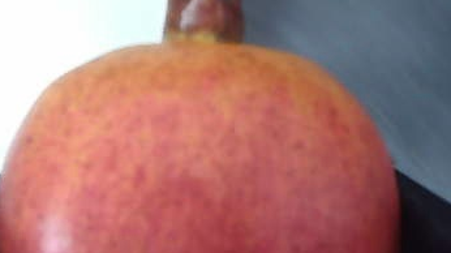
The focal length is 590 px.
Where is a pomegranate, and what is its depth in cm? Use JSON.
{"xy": [198, 205], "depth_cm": 8.2}
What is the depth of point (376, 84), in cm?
19.5
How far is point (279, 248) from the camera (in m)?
0.08
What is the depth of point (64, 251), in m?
0.08
